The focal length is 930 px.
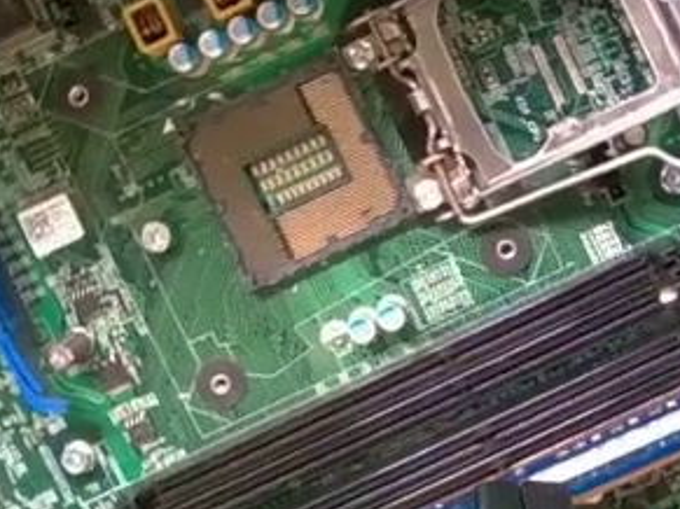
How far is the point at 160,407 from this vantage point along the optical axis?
228 mm

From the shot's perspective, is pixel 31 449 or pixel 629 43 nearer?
pixel 629 43

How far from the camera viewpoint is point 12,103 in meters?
0.225

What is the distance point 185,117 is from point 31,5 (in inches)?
1.73

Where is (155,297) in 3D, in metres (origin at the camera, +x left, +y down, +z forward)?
(0.043, 0.010, 0.226)

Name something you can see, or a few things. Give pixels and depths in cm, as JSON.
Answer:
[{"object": "open processor socket", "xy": [300, 164], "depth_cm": 21.9}, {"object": "ram", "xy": [643, 447], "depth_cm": 18.0}, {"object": "green motherboard", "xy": [50, 342], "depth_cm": 22.9}]

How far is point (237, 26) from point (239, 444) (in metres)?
0.096

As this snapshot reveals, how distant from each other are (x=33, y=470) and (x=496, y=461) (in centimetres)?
11.2

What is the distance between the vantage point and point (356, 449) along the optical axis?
0.717ft

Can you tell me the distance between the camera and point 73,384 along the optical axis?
0.230 metres

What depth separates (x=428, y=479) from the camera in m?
0.216

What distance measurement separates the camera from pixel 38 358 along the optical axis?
8.89 inches

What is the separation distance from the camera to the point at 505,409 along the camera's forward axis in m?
0.214

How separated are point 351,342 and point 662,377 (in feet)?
0.241

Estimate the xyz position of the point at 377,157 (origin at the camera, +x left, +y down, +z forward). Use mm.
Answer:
(-9, -23, 215)

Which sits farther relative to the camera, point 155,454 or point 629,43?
point 155,454

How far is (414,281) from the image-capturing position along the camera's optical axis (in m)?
0.219
